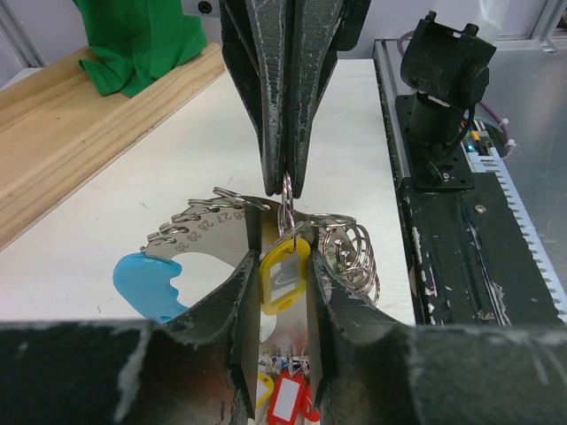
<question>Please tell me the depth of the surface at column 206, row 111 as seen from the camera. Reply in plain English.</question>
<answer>It's 55.2cm away.</answer>
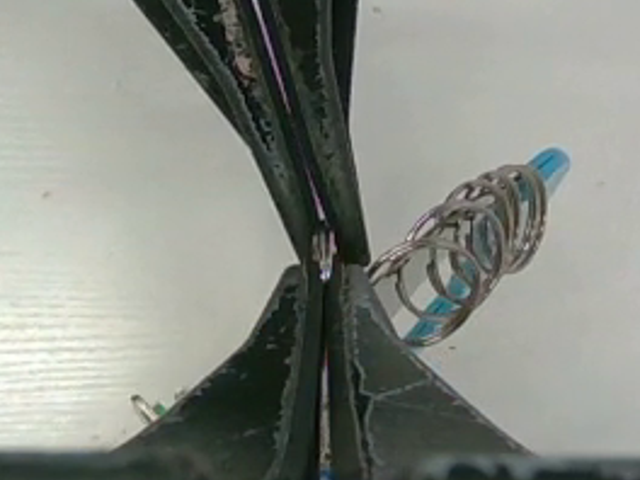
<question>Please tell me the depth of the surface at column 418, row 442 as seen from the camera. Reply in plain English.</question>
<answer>It's 8.1cm away.</answer>
